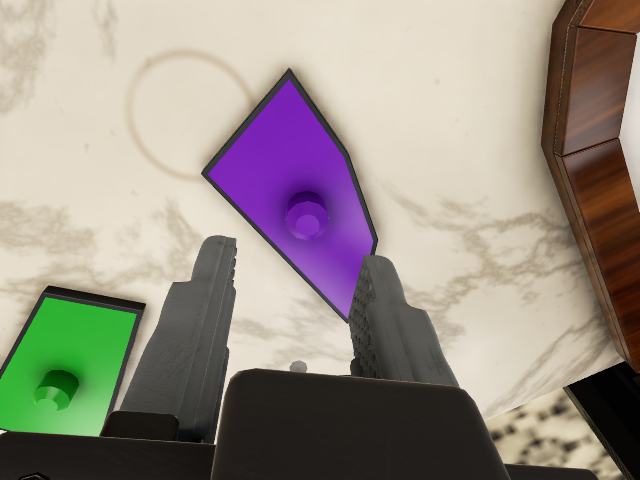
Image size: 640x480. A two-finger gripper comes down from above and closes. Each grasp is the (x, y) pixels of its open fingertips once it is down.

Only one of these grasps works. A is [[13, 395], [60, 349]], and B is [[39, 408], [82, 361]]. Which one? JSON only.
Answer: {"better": "B", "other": "slips"}

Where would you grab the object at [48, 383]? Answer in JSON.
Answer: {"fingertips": [[8, 359], [107, 408]]}

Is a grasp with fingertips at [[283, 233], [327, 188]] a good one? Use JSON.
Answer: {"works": true}

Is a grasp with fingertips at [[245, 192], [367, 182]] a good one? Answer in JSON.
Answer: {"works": false, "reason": "slips"}

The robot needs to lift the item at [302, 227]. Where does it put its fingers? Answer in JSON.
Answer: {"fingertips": [[266, 215], [348, 209]]}

